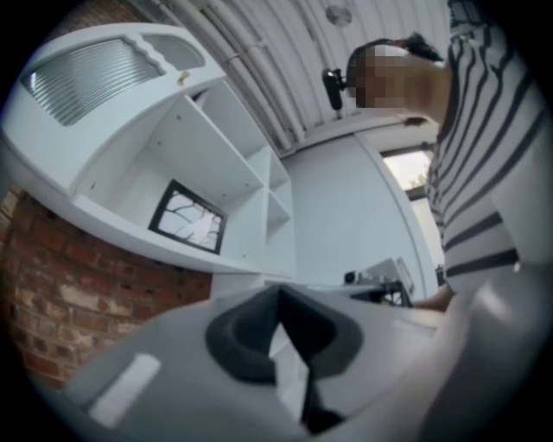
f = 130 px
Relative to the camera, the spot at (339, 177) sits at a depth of 1093 mm.
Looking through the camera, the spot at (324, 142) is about 1429 mm away.
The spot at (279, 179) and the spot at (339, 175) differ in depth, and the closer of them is the spot at (279, 179).
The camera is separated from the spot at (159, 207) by 170 mm.
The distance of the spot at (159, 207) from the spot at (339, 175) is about 1265 mm.
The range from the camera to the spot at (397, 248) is 644 mm.
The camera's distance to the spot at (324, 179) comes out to 1161 mm.
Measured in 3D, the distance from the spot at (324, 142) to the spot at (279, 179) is 1077 mm.
